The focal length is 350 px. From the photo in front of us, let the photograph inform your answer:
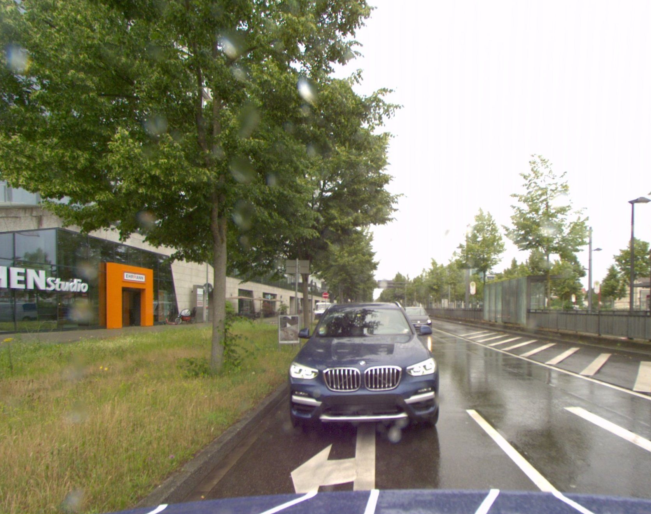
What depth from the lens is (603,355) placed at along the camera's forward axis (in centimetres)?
969

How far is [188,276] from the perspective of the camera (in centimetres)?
3320

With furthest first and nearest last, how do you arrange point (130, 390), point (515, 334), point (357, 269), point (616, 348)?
point (357, 269) > point (515, 334) > point (616, 348) > point (130, 390)

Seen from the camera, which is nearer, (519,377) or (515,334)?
(519,377)

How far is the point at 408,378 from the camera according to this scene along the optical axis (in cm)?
370

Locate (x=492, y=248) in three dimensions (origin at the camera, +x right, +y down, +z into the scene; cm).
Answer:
(1182, -60, 2372)

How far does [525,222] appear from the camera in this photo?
51.4 feet

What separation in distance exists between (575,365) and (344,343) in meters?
6.78

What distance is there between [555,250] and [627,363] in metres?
8.02

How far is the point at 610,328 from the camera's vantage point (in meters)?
10.5

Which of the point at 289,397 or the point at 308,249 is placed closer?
the point at 289,397

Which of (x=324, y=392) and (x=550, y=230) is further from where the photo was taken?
(x=550, y=230)

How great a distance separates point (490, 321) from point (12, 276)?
25.8 meters

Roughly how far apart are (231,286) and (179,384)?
119ft

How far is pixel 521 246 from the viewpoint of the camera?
1553cm

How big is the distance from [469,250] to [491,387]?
852 inches

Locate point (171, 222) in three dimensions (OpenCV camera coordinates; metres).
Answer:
(-2.95, -0.62, 7.74)

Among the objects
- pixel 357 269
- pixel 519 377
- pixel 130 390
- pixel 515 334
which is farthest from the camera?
pixel 357 269

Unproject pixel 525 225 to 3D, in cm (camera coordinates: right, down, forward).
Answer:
(921, -146, 1545)

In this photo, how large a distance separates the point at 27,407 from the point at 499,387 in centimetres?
783

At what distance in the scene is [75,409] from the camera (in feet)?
16.6

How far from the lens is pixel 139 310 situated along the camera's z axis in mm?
26477

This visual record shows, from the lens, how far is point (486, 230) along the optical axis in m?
25.4
